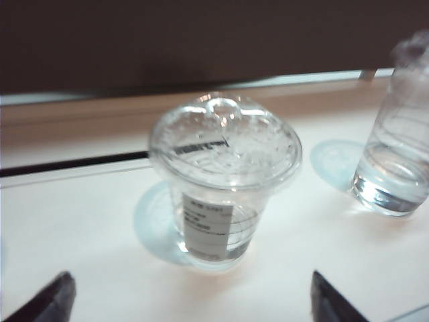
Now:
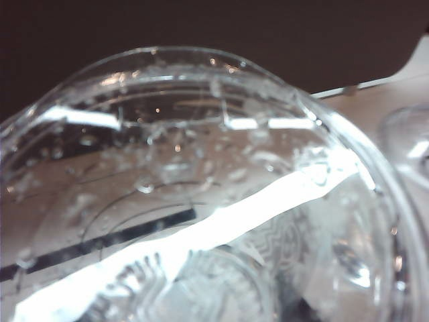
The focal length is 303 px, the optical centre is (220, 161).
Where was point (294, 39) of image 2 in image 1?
[322, 18]
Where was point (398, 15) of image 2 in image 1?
[412, 10]
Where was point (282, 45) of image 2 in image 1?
[311, 22]
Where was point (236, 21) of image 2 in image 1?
out of view
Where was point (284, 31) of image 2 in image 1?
[314, 9]
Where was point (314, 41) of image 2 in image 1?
[339, 23]
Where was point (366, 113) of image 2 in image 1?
[381, 96]
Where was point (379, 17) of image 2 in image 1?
[395, 9]
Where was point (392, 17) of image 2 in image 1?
[407, 11]
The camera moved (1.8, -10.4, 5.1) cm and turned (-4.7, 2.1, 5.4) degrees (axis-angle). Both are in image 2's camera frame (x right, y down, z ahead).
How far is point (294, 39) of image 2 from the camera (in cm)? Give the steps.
Same point in image 1: (322, 18)
Lens distortion: small
Corrected for the turn = (322, 18) rotated by (4.7, -2.1, -5.4) degrees = (299, -21)
Parallax in y = -21 - 39 = -60 px
Pixels from centre = -21 - 161 = -182 px
Depth = (focal length * move down - pixels from centre * move ahead) / parallax = (303 * (-10.4) - (-182) * 5.1) / (-60) = (-3151.2 - (-928.2)) / (-60) = -2223 / (-60) = 37.0 cm
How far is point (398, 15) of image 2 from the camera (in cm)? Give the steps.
Same point in image 1: (412, 10)
Lens distortion: small
Corrected for the turn = (412, 10) rotated by (4.7, -2.1, -5.4) degrees = (389, -36)
Parallax in y = -36 - 15 = -51 px
Pixels from centre = -36 - 161 = -197 px
Depth = (focal length * move down - pixels from centre * move ahead) / parallax = (303 * (-10.4) - (-197) * 5.1) / (-51) = (-3151.2 - (-1004.7)) / (-51) = -2146.5 / (-51) = 42.1 cm
